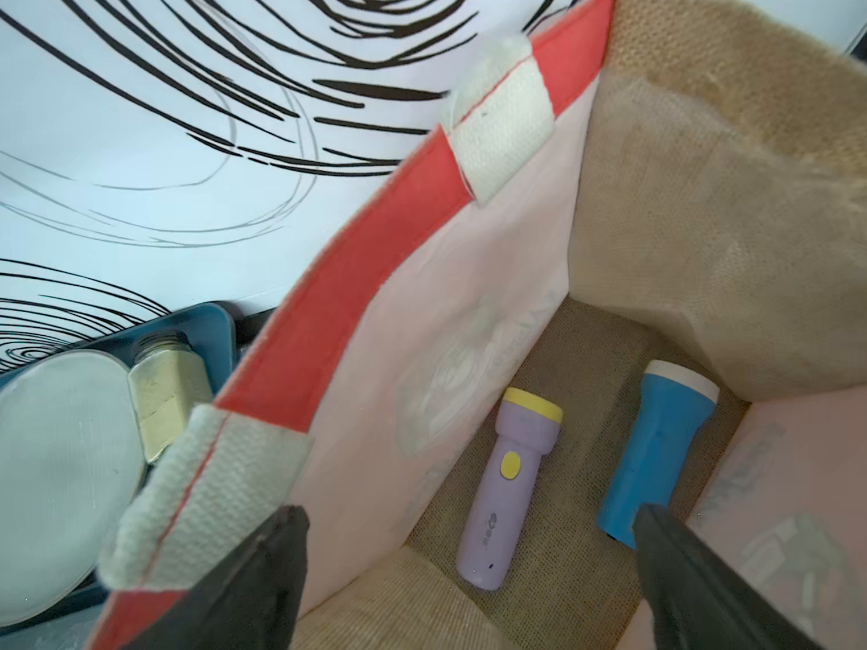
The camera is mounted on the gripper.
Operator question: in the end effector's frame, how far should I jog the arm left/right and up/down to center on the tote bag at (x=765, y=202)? right: 0.110 m, up: 0.056 m
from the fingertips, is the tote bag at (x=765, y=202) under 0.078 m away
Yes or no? no
